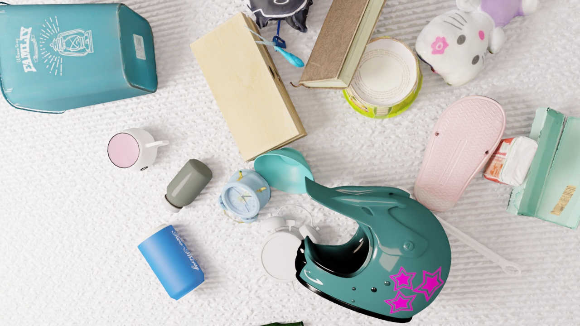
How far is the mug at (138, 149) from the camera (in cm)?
84.3
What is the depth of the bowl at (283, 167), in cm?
78.8
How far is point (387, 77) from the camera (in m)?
0.68
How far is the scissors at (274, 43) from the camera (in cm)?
75.6
